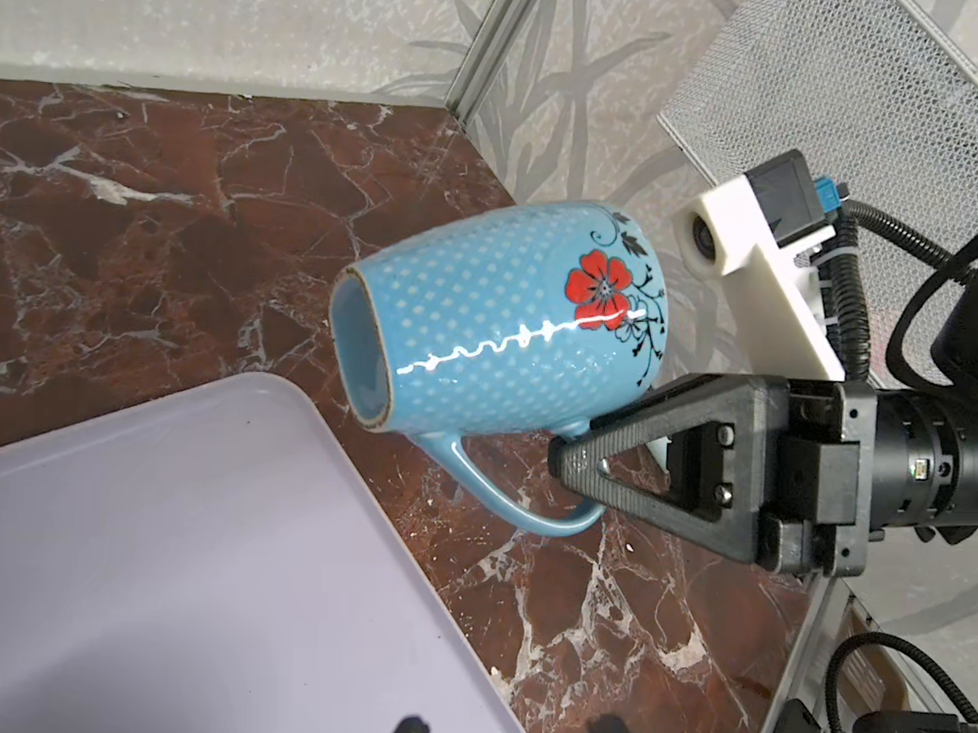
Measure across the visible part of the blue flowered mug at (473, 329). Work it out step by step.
Physical size ≈ 11.1 cm
Edge pixels: (341, 276), (640, 398)
Apparent size = √((640 - 341)² + (398 - 276)²) = 323 px
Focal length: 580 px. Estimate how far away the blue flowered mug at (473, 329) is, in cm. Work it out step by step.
Depth = focal length · physical size / apparent size = 580 · 11.1 / 323 = 19.9 cm
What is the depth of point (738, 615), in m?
0.564
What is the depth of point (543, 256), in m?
0.189
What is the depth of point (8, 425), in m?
0.308
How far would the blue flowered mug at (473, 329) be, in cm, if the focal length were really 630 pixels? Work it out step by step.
Depth = focal length · physical size / apparent size = 630 · 11.1 / 323 = 21.7 cm
